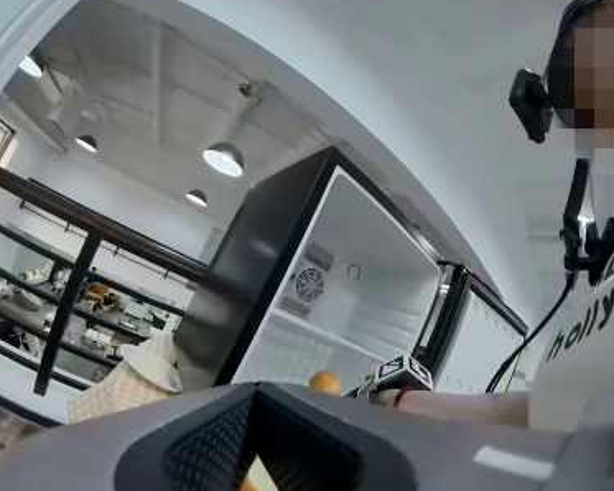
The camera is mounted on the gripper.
> The surface at (x=172, y=228) further away than the surface at (x=134, y=114)? Write 1 for yes and 0 for no.
1
> The surface at (x=45, y=167) further away than the surface at (x=336, y=259)? Write 1 for yes and 0 for no.
1
> The surface at (x=366, y=145) further away than the surface at (x=441, y=208)? Write 1 for yes and 0 for no.
0
> how far the surface at (x=336, y=259) from the surface at (x=134, y=114)
Round it. Reply in plain English.
4.9 m
> So how far is the surface at (x=441, y=208) from the surface at (x=366, y=145)? Round it. Reply in plain English.
They're about 0.8 m apart.
